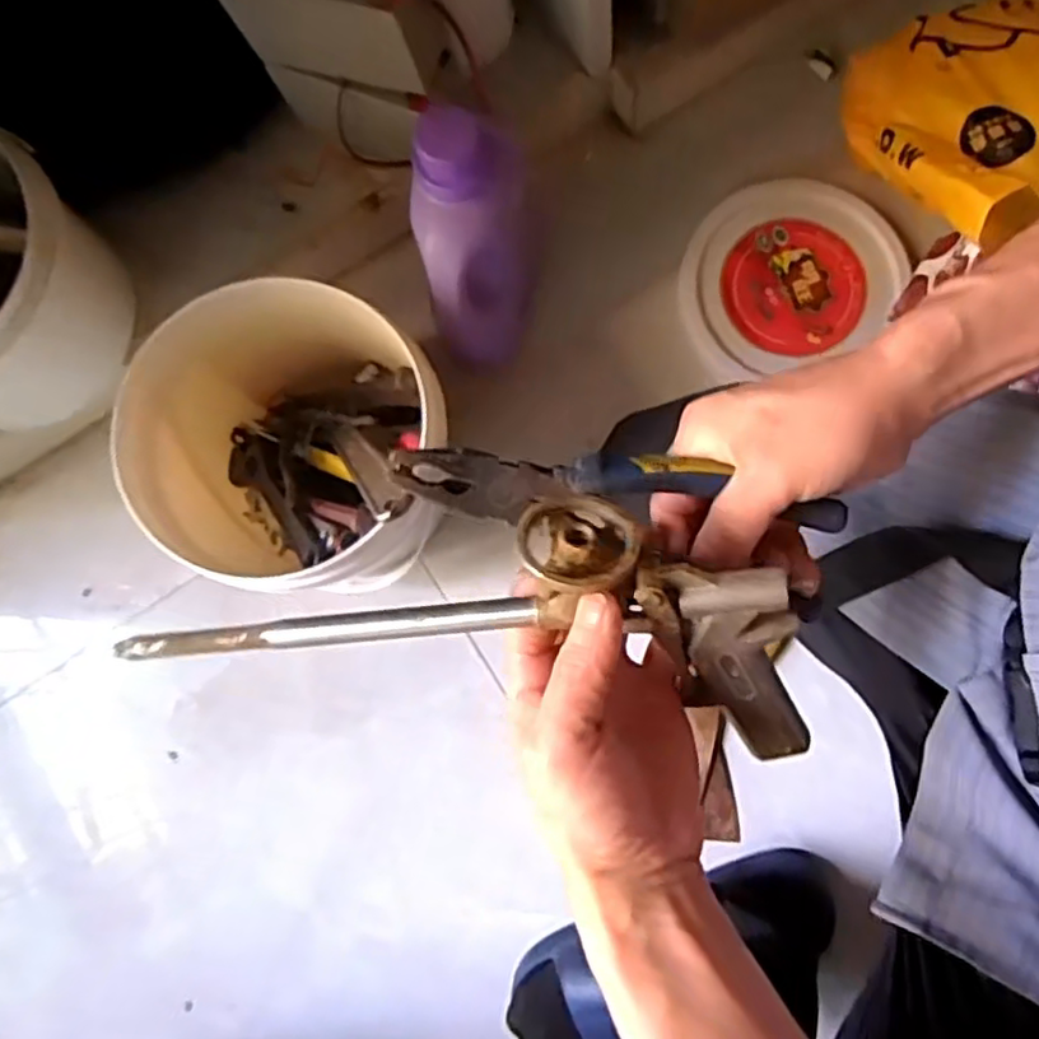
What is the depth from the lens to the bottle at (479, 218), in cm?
66.3
